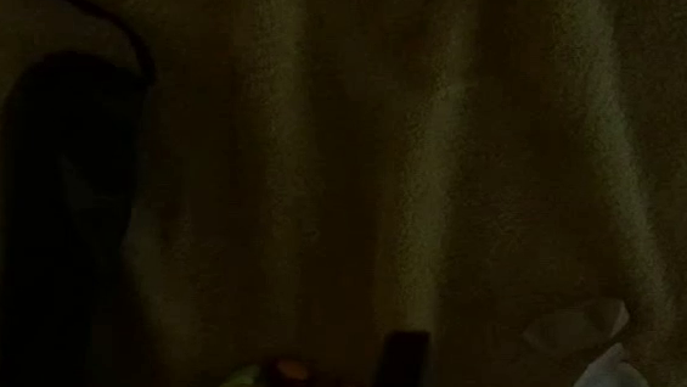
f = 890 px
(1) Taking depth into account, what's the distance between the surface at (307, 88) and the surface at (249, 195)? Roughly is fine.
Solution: 3 inches
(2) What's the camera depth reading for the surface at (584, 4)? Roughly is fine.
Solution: 19 inches
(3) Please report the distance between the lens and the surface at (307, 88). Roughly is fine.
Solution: 20 inches
